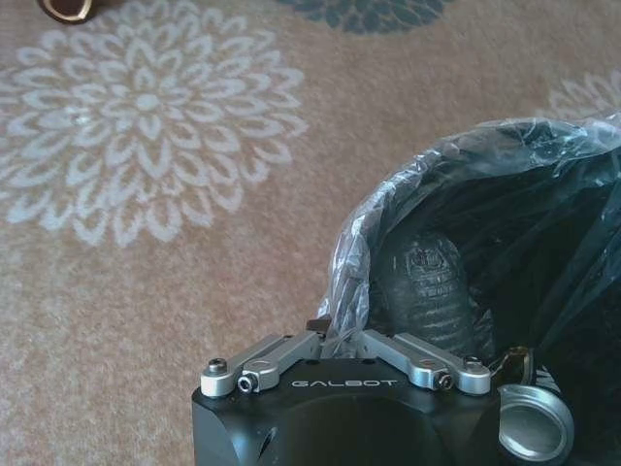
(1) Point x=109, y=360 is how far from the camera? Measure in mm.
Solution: 392 millimeters
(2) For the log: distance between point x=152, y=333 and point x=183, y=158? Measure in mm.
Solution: 227 millimeters
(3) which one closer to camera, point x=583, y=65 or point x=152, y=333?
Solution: Point x=152, y=333
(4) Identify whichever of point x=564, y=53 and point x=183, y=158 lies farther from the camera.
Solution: Point x=564, y=53
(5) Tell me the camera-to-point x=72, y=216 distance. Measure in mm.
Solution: 457 millimeters
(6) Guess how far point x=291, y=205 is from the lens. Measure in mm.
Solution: 482 millimeters
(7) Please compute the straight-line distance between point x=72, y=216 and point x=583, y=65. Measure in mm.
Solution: 800 millimeters
